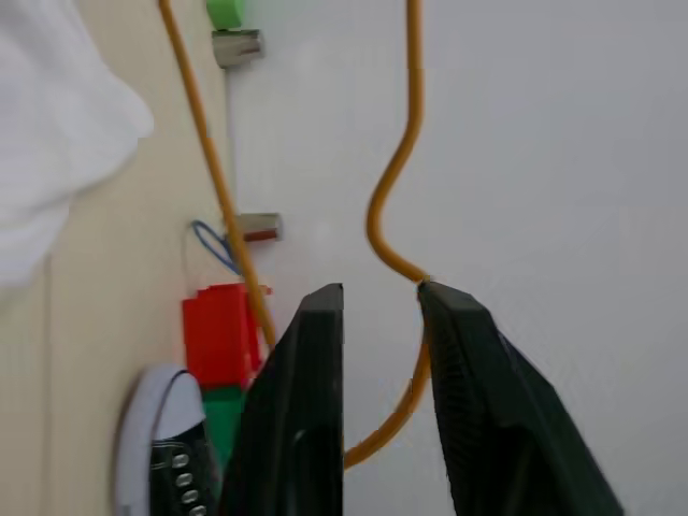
(1) How far away from the viewer does point x=167, y=264 sit?
[A] 840 mm
[B] 465 mm
Solution: [B] 465 mm
(2) Is it point x=153, y=392 or point x=269, y=196 that's closer to the camera?
[A] point x=269, y=196
[B] point x=153, y=392
Solution: [B] point x=153, y=392
(3) So how far is point x=153, y=392 from point x=38, y=69?
[A] 483 mm
[B] 259 mm
Solution: [B] 259 mm
